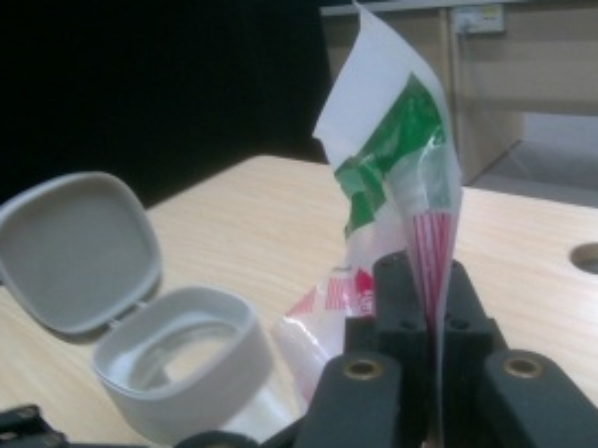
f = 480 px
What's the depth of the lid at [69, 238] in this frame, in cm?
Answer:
approx. 24.1 cm
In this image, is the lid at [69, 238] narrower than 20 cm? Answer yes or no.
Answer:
yes
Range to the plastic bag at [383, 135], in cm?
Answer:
approx. 11.5 cm
